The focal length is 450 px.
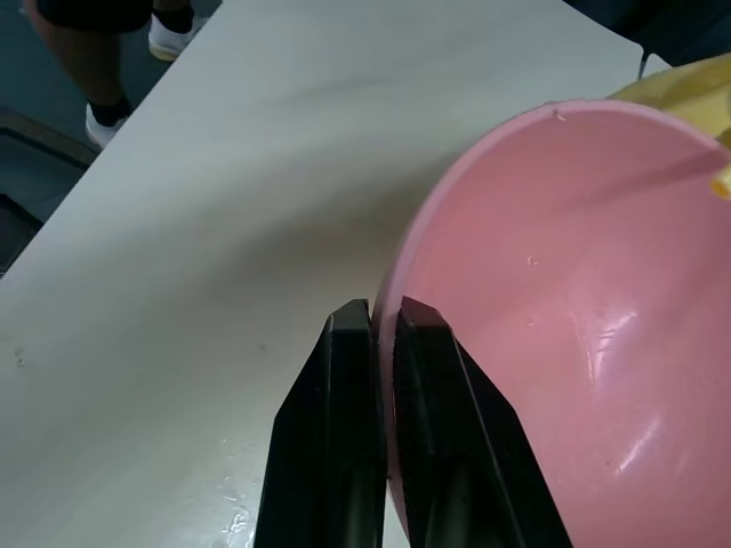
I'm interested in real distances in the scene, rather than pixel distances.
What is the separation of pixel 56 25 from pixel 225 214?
2.670 feet

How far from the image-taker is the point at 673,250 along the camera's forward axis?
0.471 feet

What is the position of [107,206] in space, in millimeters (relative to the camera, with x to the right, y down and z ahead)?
(-135, -36, 240)

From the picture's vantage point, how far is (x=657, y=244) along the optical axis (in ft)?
0.472

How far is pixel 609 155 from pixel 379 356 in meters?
0.087

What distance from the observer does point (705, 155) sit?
12.2 cm

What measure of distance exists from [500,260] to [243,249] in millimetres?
169

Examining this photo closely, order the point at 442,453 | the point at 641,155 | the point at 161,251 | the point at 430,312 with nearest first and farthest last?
the point at 442,453
the point at 430,312
the point at 641,155
the point at 161,251

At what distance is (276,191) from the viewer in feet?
0.933

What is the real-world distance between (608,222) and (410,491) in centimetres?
11.1

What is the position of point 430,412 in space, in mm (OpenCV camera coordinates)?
(10, 20, 65)

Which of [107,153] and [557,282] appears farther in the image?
[107,153]

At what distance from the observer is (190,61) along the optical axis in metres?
0.291

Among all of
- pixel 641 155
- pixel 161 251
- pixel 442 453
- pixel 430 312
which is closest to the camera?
pixel 442 453

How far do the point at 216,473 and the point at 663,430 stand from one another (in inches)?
7.17

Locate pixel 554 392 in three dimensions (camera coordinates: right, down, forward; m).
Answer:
(0.064, 0.039, 0.147)

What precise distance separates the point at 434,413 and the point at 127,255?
21.8 centimetres

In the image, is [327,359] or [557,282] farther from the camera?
[557,282]

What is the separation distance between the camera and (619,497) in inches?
5.47

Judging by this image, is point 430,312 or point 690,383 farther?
point 690,383

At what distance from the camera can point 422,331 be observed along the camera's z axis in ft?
0.253

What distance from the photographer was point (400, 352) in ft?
0.261

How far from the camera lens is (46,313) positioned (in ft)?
0.689
